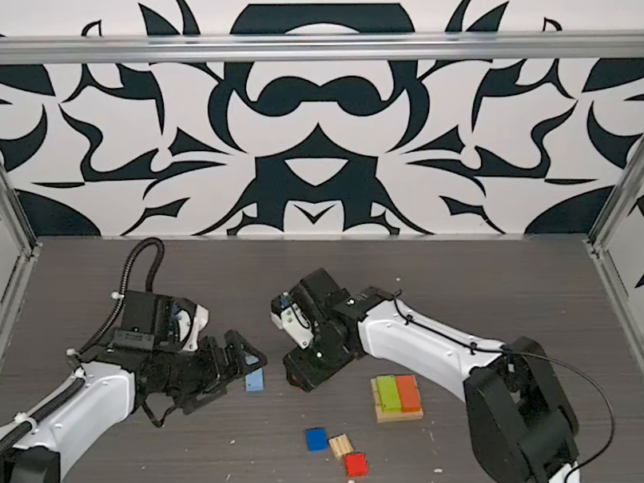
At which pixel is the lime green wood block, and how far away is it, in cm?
(387, 385), 99.2 cm
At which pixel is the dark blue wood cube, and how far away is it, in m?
(317, 440), 0.943 m
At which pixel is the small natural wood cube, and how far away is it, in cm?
(341, 445), 93.5 cm
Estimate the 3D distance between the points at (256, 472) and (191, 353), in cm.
23.5
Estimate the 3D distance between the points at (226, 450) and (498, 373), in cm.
48.2
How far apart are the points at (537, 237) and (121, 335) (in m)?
0.913
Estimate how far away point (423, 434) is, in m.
0.966
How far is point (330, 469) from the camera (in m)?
0.927
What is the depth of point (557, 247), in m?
1.245
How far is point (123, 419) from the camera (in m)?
0.648
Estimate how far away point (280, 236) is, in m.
1.282
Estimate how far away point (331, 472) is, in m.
0.921
